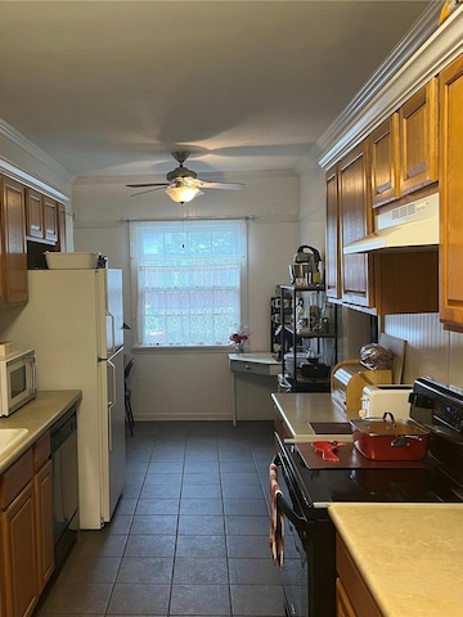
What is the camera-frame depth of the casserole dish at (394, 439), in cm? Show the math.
Edge pixels: (352, 435), (428, 435)
True span parallel to the image plane ≈ 29.9 cm
Span in the image = 428 - 352 = 76 px
Focal length ≈ 590 px
Depth = focal length * true span / span in the image = 590 * 29.9 / 76 = 232.1 cm
